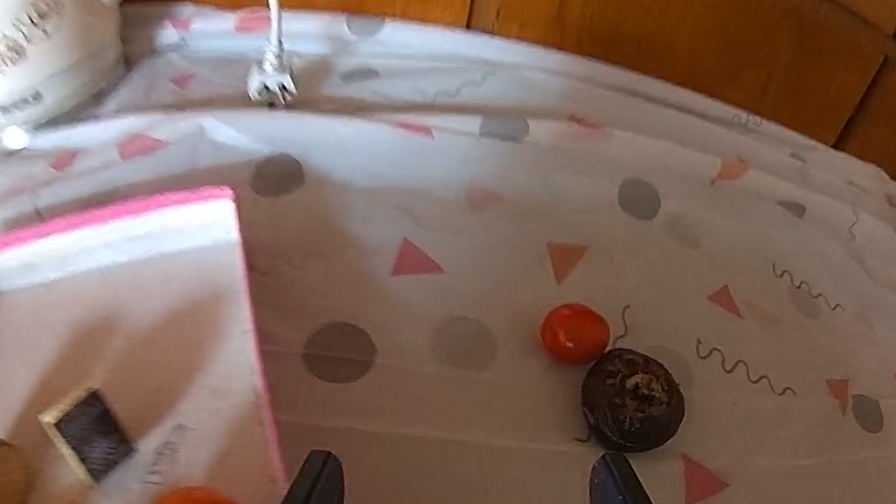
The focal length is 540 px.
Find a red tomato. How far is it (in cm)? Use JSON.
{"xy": [573, 332], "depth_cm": 22.7}
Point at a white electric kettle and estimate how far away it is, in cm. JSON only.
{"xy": [49, 55], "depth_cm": 24.5}
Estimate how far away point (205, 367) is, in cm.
19.7
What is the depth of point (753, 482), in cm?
21.6
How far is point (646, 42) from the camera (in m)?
0.39
